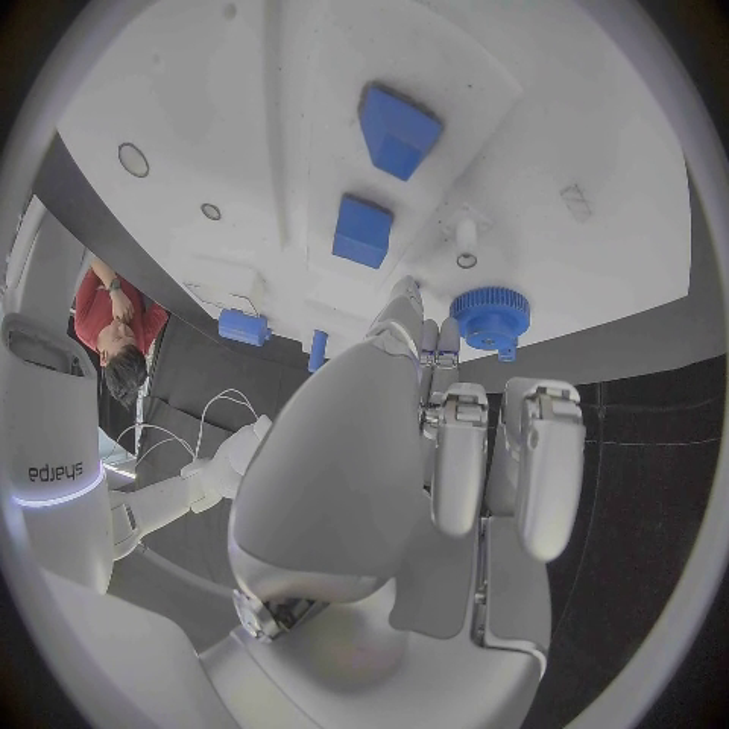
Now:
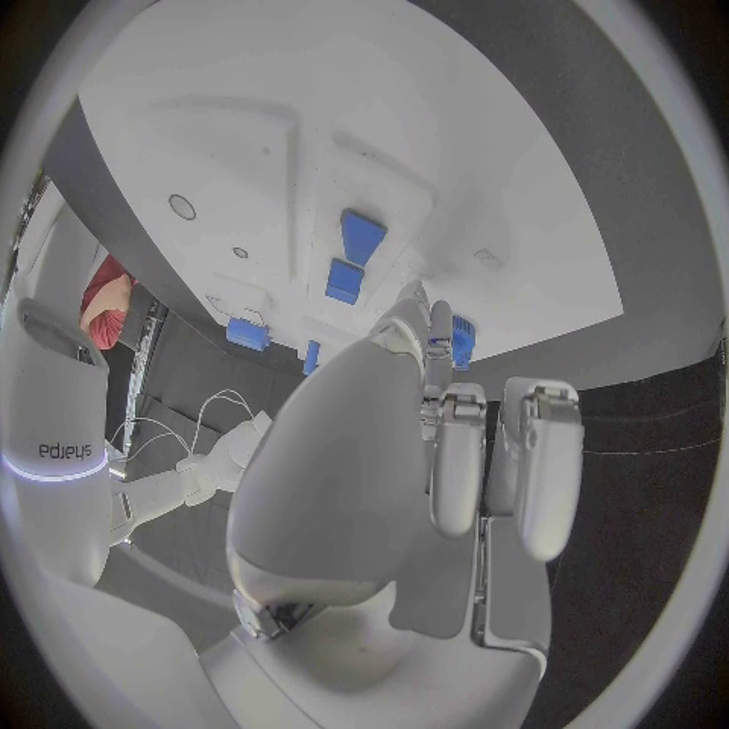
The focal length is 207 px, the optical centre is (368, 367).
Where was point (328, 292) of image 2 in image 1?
[338, 251]
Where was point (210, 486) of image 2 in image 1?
[214, 493]
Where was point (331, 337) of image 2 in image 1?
[341, 325]
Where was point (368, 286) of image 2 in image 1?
[399, 239]
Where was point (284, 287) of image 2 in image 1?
[278, 261]
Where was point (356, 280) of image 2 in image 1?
[382, 228]
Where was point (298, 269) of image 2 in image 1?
[293, 229]
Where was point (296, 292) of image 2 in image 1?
[294, 265]
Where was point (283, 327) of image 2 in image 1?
[281, 316]
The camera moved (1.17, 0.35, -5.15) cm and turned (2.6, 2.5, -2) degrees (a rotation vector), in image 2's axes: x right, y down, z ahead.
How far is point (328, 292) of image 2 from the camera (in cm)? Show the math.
Match in image 1: (338, 251)
Lens distortion: too large to triangulate
Depth ≈ 13.1 cm
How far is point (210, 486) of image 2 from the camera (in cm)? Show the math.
Match in image 1: (214, 493)
Lens distortion: too large to triangulate
Depth ≈ 41.0 cm
